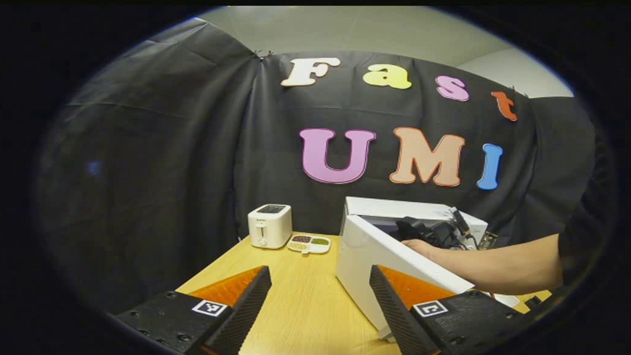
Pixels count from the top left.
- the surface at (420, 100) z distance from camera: 0.712m.
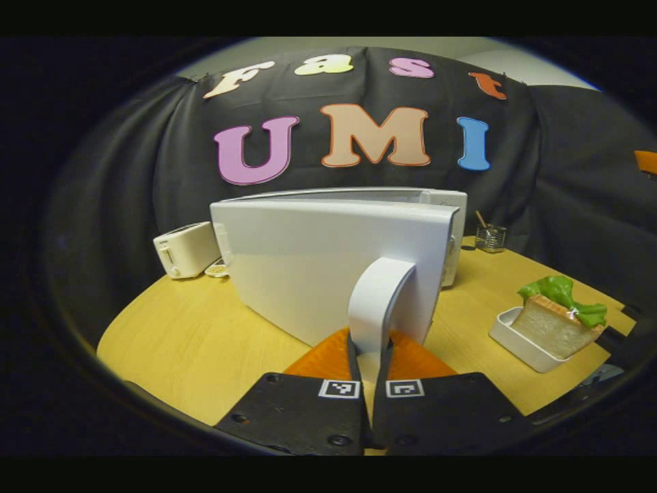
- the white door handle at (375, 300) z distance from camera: 0.102m.
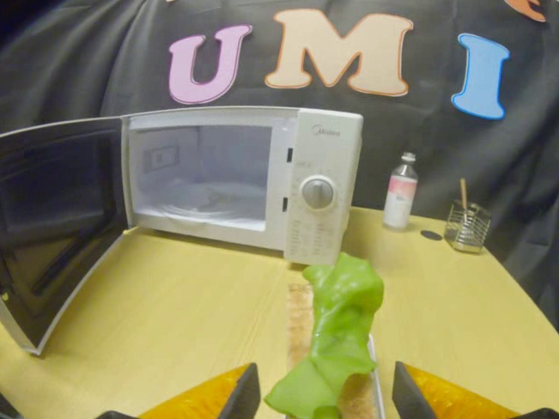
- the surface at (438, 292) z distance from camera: 0.356m.
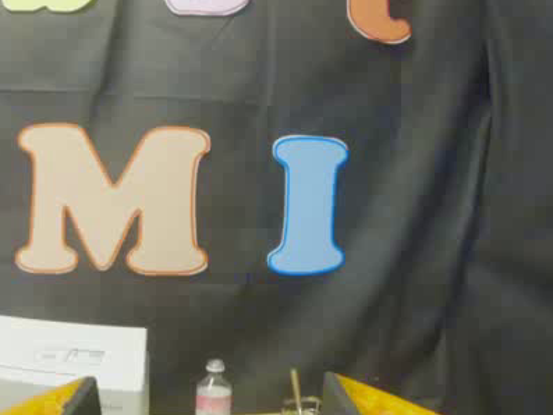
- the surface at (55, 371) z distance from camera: 0.432m.
